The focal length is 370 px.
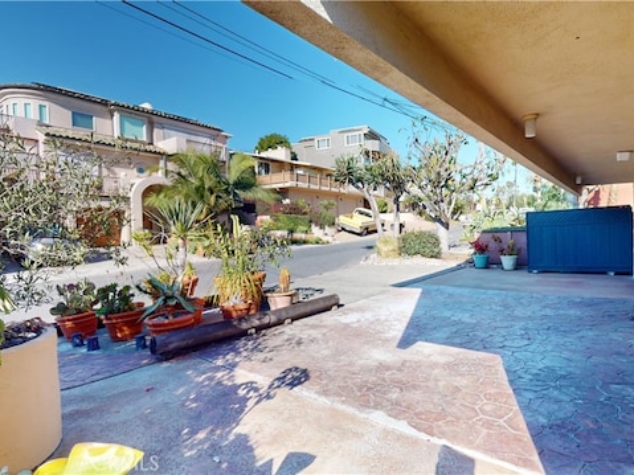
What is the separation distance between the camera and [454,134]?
41.9ft

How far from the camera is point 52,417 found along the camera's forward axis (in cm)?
270

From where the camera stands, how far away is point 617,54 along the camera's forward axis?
2227 mm

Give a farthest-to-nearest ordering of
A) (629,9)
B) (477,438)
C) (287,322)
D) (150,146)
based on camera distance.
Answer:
(150,146)
(287,322)
(477,438)
(629,9)

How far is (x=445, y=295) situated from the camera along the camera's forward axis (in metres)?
7.49

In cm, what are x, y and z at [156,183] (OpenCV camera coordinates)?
(-698, -240, 1740)

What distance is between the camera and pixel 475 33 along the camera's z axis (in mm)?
2054

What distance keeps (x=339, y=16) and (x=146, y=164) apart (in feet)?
66.0

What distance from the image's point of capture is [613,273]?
8.97 meters

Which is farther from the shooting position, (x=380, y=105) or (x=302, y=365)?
(x=380, y=105)

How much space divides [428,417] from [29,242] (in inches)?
135

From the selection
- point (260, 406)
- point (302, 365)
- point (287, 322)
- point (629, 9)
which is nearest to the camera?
point (629, 9)

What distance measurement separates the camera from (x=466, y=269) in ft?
37.6

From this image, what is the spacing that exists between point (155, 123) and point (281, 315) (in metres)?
19.7

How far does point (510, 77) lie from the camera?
104 inches

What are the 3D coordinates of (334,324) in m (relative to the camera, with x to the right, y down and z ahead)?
(0.29, 1.33, 5.63)

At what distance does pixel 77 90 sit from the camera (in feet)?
63.5

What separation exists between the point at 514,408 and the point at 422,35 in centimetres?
280

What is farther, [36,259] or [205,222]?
[205,222]

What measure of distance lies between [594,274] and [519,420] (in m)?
8.89

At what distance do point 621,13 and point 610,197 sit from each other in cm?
1474

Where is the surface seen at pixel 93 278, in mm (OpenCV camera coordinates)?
(-6081, 1135, 11023)
